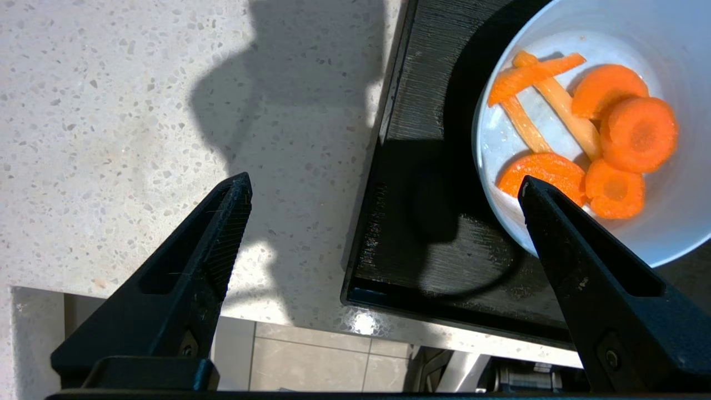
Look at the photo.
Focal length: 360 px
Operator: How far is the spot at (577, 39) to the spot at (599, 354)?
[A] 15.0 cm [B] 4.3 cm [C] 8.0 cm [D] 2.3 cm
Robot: A
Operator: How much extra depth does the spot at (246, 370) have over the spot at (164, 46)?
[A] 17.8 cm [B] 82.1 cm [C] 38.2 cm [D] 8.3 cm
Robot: B
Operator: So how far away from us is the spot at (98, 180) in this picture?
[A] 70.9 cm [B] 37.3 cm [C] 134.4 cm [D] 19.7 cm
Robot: D
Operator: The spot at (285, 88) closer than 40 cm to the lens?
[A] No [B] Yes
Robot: B
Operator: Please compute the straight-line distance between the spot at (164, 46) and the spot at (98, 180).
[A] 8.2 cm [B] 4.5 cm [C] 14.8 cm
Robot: A
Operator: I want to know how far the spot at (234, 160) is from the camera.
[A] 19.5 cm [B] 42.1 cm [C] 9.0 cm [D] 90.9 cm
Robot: A
